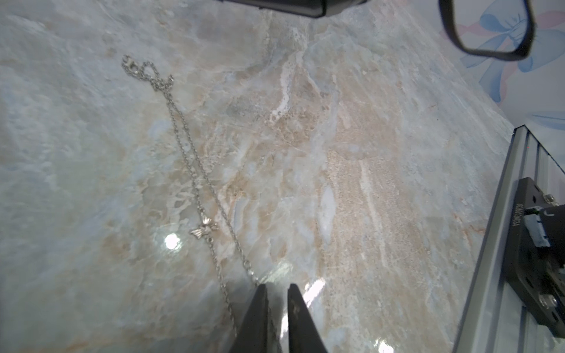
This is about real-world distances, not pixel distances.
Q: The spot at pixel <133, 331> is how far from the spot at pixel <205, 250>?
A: 1.4 in
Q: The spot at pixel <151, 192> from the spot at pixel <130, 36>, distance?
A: 3.8 in
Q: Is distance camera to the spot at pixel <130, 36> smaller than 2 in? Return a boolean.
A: false
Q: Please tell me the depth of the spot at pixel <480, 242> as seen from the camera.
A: 7.6 in
